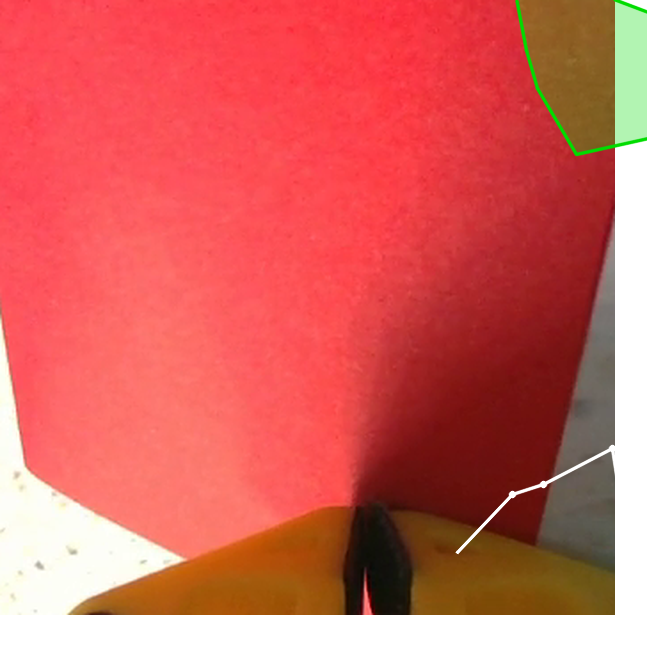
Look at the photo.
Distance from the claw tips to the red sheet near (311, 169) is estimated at 5 centimeters.
